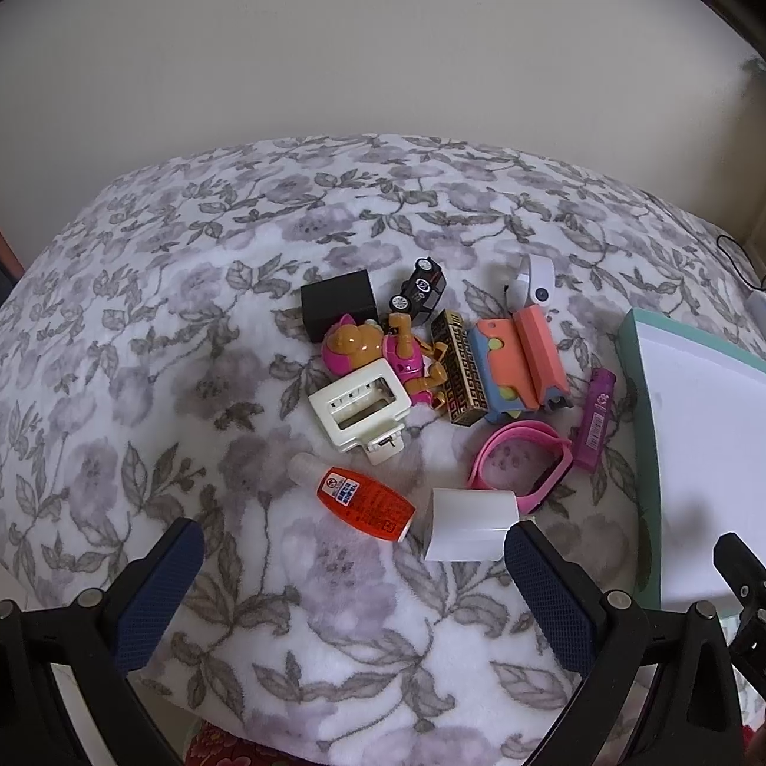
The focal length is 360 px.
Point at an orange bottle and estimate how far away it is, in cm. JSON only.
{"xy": [366, 502], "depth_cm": 18.3}
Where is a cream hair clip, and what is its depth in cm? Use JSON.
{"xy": [361, 404], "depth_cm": 20.7}
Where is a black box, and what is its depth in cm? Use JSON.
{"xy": [337, 304], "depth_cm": 23.5}
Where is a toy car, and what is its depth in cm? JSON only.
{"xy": [420, 290], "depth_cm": 23.4}
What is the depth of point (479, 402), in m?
0.20
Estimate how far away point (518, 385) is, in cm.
20.3
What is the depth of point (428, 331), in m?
0.25
